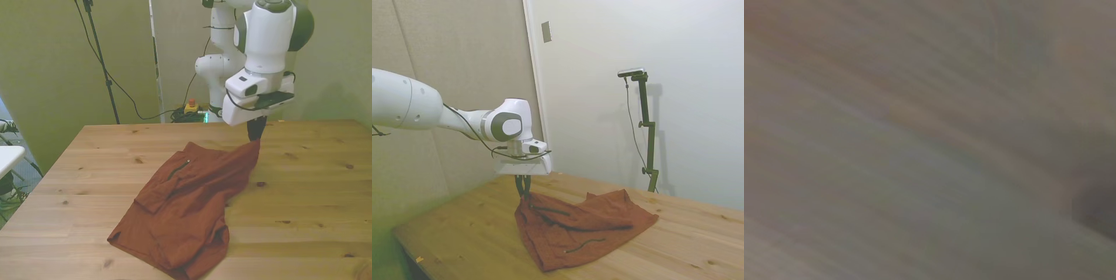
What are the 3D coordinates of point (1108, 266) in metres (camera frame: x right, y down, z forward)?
(0.051, 0.036, 0.249)

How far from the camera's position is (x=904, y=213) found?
0.256 m

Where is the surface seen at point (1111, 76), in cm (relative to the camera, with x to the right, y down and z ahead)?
(5.2, -1.8, 25.0)

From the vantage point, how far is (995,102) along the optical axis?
25.4 cm

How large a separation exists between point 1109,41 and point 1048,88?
2.2 centimetres

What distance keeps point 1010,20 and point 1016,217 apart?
0.057 metres

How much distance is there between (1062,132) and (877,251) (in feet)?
0.212

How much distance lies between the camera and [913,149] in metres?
0.257

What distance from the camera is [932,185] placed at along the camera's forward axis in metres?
0.256

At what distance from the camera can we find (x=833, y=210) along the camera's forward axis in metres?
0.259

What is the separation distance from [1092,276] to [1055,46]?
0.067 meters

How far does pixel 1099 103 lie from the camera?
25.0 cm

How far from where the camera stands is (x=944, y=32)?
257 mm

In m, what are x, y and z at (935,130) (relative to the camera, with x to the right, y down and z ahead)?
(0.002, -0.003, 0.256)

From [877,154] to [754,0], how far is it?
0.190 feet

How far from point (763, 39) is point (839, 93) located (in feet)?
0.091

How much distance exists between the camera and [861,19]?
0.260 meters

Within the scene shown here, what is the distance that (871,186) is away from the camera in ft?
0.846
